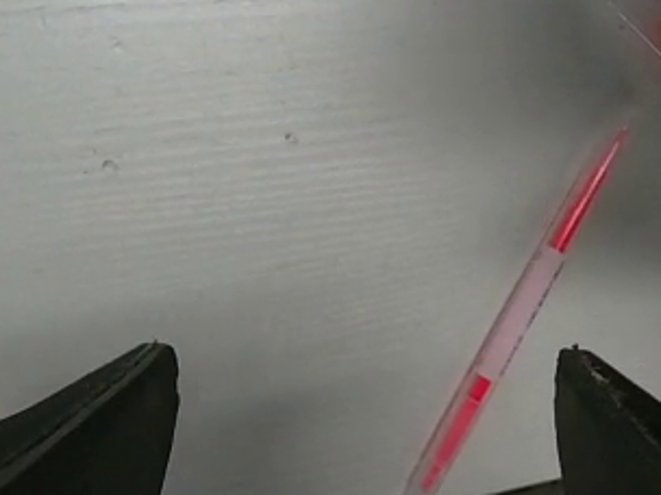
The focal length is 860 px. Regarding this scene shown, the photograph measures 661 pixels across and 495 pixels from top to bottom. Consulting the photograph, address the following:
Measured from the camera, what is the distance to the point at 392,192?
272 mm

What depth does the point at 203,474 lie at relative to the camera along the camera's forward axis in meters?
0.28

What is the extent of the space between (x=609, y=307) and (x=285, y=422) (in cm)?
11.8

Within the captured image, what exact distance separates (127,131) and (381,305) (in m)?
0.10

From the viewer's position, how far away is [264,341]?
27.5 cm

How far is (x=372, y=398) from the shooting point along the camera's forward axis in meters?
0.28

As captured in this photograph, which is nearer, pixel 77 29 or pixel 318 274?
pixel 77 29

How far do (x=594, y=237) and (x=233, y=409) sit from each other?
5.26 inches

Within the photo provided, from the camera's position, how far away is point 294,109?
0.863ft

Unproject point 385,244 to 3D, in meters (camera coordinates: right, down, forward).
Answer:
(0.018, -0.001, 0.275)

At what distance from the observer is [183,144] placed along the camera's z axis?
0.853ft

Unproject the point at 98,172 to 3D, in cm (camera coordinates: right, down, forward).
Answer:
(-6.8, -2.2, 25.8)

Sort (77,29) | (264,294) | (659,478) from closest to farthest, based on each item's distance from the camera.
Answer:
(659,478) → (77,29) → (264,294)

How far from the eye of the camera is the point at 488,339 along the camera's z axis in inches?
11.26

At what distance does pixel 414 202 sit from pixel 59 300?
11.3 cm

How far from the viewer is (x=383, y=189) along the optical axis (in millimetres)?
272

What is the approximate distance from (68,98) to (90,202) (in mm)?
31

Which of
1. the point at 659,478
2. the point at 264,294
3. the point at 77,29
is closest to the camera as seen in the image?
the point at 659,478

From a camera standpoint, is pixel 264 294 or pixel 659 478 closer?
pixel 659 478

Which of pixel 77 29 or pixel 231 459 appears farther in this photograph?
pixel 231 459

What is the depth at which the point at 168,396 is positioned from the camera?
15.0cm

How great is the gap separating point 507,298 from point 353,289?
0.05m

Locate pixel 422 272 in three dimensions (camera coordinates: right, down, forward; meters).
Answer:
(0.031, 0.008, 0.278)
